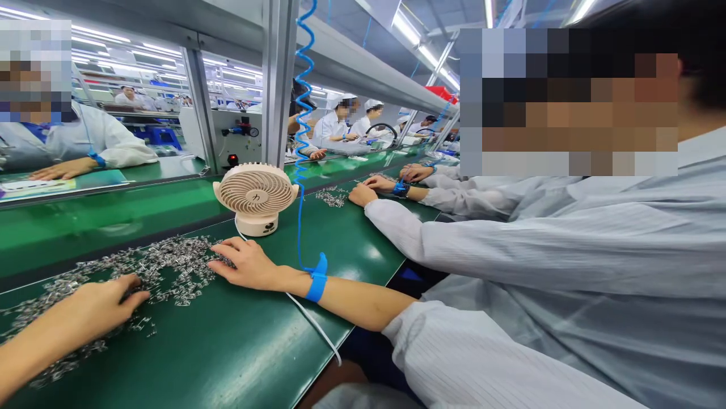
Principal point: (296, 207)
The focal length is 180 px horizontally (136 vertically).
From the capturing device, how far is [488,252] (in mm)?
267

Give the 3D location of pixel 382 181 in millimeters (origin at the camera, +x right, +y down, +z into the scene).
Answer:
(312, -123, 657)

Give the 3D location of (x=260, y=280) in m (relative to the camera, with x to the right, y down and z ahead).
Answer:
(-0.051, 0.137, 0.254)

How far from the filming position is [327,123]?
1.791m

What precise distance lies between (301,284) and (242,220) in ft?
0.668

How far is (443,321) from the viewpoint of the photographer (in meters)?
0.168

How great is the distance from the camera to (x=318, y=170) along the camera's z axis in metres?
1.106

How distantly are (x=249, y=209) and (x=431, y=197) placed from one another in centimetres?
63.0

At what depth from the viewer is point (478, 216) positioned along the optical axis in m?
0.638

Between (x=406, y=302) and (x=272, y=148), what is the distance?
43.3 centimetres

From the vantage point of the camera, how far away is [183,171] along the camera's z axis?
2.921ft

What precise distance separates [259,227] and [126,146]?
0.808 metres

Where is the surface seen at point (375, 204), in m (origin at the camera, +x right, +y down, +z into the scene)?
(0.214, -0.009, 0.492)

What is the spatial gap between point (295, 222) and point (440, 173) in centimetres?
83.8

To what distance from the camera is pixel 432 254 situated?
0.320 meters

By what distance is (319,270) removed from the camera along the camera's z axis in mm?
275

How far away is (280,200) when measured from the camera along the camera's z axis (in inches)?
13.34
